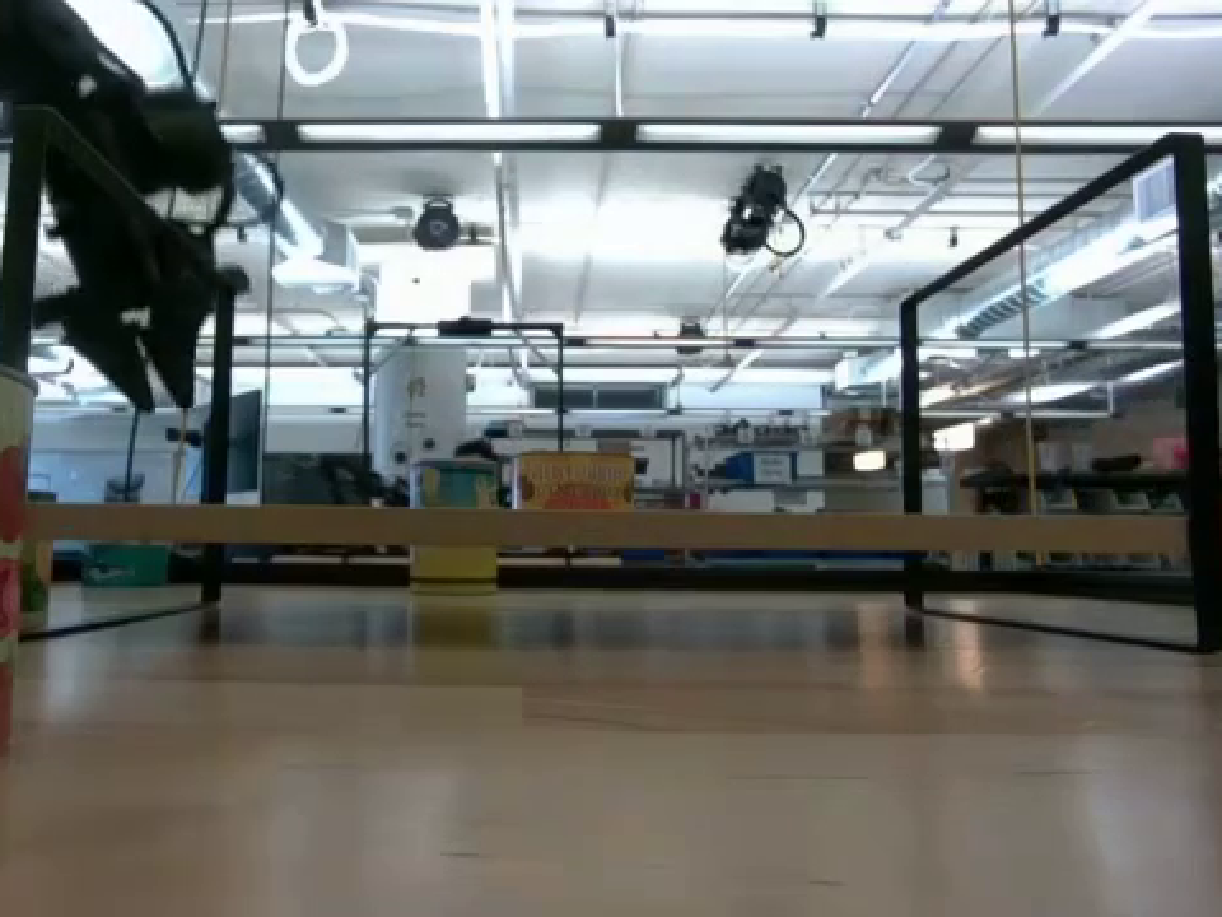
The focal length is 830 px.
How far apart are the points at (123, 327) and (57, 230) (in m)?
0.086
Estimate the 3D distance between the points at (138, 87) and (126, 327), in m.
0.172
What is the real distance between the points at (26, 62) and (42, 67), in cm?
0.9
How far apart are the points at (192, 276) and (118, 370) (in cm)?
12.5
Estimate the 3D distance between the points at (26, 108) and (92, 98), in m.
0.063
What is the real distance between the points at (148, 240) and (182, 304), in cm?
7.6
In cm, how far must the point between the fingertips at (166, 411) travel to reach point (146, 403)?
1.9
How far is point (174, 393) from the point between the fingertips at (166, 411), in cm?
3.2
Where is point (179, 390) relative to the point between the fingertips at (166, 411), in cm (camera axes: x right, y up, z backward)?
2.0, 1.4, 2.5
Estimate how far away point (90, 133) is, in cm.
54.8
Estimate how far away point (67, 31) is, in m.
0.532
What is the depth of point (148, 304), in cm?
59.6
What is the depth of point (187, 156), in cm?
60.6
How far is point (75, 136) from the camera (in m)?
0.543
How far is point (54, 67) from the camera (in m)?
0.528
